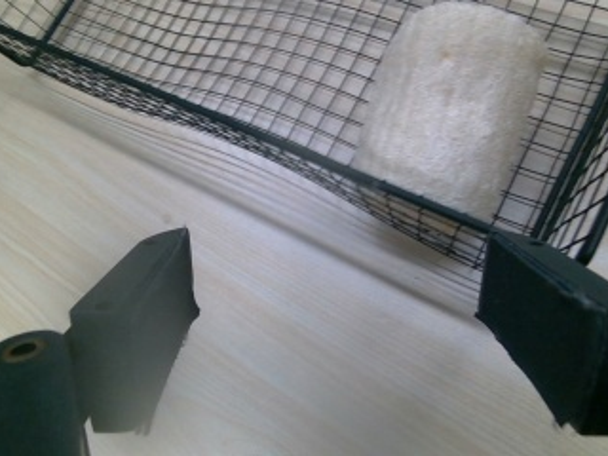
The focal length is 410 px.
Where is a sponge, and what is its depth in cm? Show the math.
Location: (460, 67)
Endpoints: (377, 73), (524, 126)
Size in pixels = √((524 - 377)² + (126 - 73)²) = 156 px
True size ≈ 5.9 cm
Depth = focal length · true size / size in pixels = 410 · 5.9 / 156 = 15.5 cm
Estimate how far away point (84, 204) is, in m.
0.266
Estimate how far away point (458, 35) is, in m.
0.150
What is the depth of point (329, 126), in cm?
22.9
